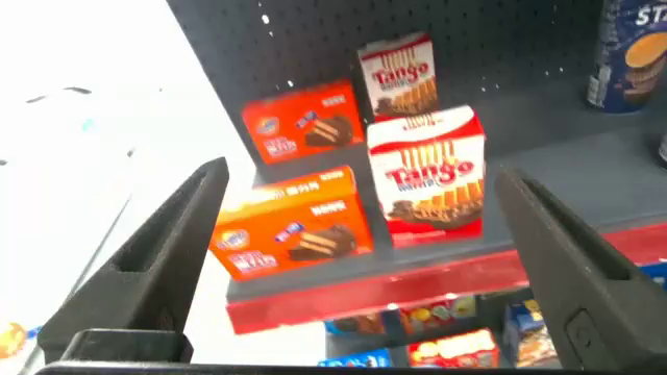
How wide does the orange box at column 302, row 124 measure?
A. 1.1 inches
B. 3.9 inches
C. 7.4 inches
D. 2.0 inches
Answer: B.
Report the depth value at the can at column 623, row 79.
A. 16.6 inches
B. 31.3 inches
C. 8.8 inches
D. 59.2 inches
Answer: A.
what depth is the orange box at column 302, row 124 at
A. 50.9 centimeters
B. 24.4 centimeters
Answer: A.
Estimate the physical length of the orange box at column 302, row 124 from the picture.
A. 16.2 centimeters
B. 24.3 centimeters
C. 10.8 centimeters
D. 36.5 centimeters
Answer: A.
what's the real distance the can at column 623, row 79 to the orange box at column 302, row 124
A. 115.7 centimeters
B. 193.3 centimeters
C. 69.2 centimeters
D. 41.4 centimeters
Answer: D.
